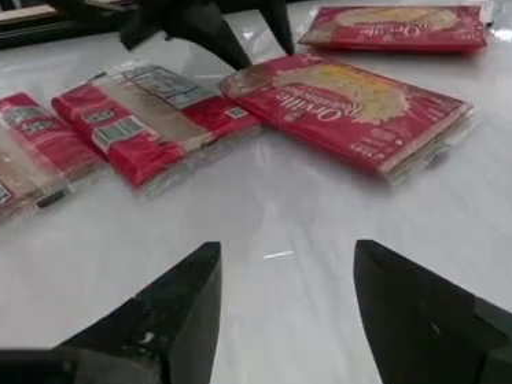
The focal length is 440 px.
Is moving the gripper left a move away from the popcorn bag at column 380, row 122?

Yes

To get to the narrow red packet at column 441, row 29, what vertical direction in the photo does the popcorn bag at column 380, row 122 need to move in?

up

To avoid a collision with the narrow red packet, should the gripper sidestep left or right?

left

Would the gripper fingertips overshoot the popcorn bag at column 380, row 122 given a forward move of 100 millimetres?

No

